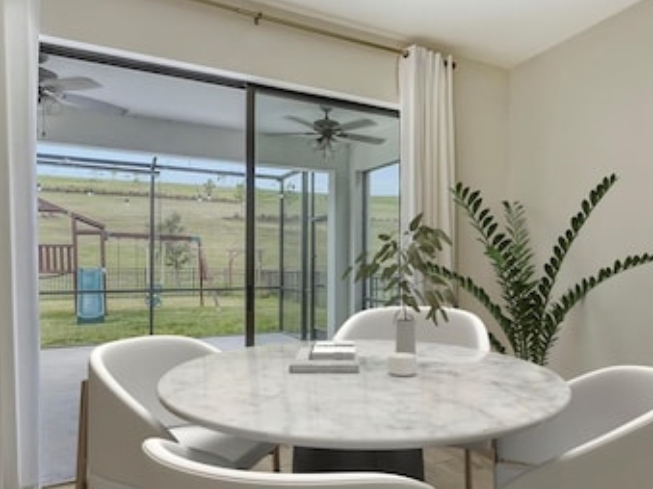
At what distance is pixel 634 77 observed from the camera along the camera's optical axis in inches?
117

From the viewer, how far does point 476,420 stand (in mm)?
1077

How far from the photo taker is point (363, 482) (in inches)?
29.0

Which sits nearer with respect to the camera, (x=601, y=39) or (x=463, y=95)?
(x=601, y=39)

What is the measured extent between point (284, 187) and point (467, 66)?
166cm

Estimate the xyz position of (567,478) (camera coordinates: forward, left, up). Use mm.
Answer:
(1048, -524, -507)

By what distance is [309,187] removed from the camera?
421 centimetres

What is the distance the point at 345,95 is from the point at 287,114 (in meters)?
0.45

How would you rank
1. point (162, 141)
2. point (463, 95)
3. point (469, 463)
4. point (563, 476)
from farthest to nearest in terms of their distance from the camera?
point (162, 141)
point (463, 95)
point (469, 463)
point (563, 476)

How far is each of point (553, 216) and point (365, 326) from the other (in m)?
1.79

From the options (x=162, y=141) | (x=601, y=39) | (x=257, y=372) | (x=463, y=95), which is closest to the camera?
(x=257, y=372)

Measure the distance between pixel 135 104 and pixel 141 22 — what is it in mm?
2373

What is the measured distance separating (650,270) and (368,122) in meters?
2.14

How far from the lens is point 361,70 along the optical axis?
353cm

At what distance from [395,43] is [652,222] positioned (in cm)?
205

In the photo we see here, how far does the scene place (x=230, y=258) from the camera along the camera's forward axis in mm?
5866

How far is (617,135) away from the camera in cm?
306

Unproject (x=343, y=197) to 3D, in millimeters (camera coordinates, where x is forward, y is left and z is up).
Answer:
(4232, -166, 378)

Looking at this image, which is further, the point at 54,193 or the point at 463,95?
the point at 54,193

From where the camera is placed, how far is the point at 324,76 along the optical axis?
343 cm

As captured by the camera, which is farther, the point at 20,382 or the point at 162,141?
the point at 162,141

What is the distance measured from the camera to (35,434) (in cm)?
262

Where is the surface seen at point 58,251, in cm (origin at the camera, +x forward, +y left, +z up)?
(588, 277, -8)
